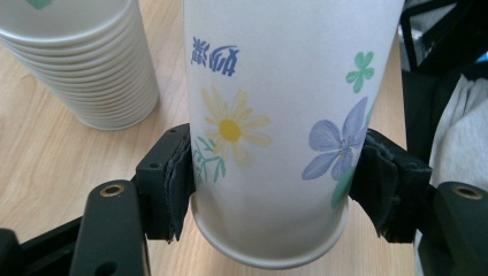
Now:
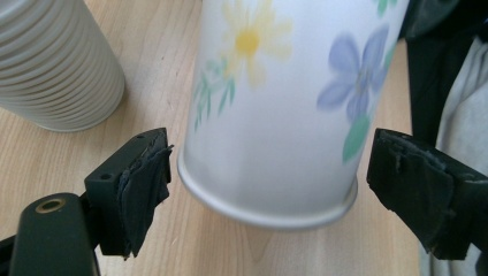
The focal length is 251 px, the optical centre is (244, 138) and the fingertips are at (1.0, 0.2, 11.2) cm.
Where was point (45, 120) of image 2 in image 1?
[93, 116]
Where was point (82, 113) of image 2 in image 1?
[124, 114]
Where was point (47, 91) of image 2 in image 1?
[102, 92]
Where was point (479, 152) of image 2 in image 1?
[466, 170]
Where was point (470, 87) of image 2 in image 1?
[458, 116]
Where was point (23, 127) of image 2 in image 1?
[71, 123]
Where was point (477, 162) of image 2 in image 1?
[464, 178]
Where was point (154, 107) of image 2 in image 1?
[182, 115]
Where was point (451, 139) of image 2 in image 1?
[442, 159]
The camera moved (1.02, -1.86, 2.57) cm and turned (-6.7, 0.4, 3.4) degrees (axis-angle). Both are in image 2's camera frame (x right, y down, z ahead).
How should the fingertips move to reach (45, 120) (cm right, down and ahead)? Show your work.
Same point in image 1: (93, 116)
Lens distortion: small
Without the rotation = (93, 116) rotated by (6.7, -0.4, -3.4) degrees = (86, 95)
Disparity in x = 86 − 45 = 41 px
Pixels from centre = 86 − 244 = -158 px
Depth = (focal length × move right − pixels from centre × move ahead) ÷ disparity = (251 × 1.02 − (-158) × 2.57) ÷ 41 = (256.02 − (-406.06)) ÷ 41 = 662.08 ÷ 41 = 16.1 cm
Right of the camera = (x − centre x) × depth ÷ focal length = (45 − 244) × 16.1 ÷ 251 = -12.8 cm
Down from the camera = (y − centre y) × depth ÷ focal length = (120 − 138) × 16.1 ÷ 251 = -1.2 cm
From the fingertips = (right, down, depth) − fingertips = (-12.8, -1.2, 16.1) − (1.0, 0.2, 11.2) = (-13.8, -1.4, 4.9) cm
Is that point where the fingertips would close? no
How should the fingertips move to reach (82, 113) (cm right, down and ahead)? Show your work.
Same point in image 1: (124, 114)
Lens distortion: small
Without the rotation = (124, 114) rotated by (6.7, -0.4, -3.4) degrees = (118, 91)
Disparity in x = 118 − 82 = 36 px
Pixels from centre = 118 − 244 = -126 px
Depth = (focal length × move right − pixels from centre × move ahead) ÷ disparity = (251 × 1.02 − (-126) × 2.57) ÷ 36 = (256.02 − (-323.82)) ÷ 36 = 579.84 ÷ 36 = 16.1 cm
Right of the camera = (x − centre x) × depth ÷ focal length = (82 − 244) × 16.1 ÷ 251 = -10.4 cm
Down from the camera = (y − centre y) × depth ÷ focal length = (113 − 138) × 16.1 ÷ 251 = -1.6 cm
From the fingertips = (right, down, depth) − fingertips = (-10.4, -1.6, 16.1) − (1.0, 0.2, 11.2) = (-11.4, -1.8, 4.9) cm
Is that point where the fingertips would close? no
